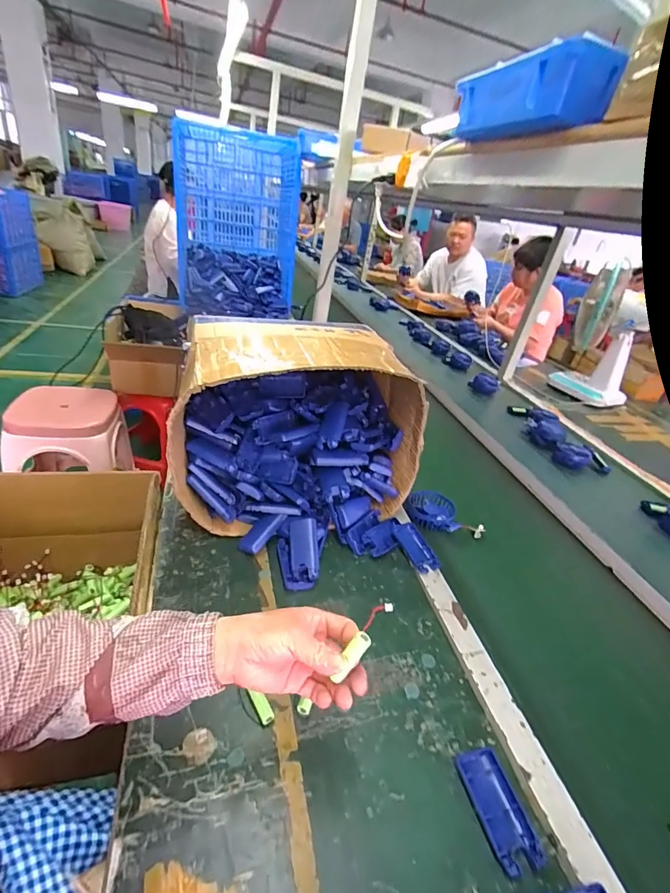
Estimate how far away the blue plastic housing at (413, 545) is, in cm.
70.5
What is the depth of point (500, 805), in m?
0.406
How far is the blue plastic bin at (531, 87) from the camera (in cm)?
49.3
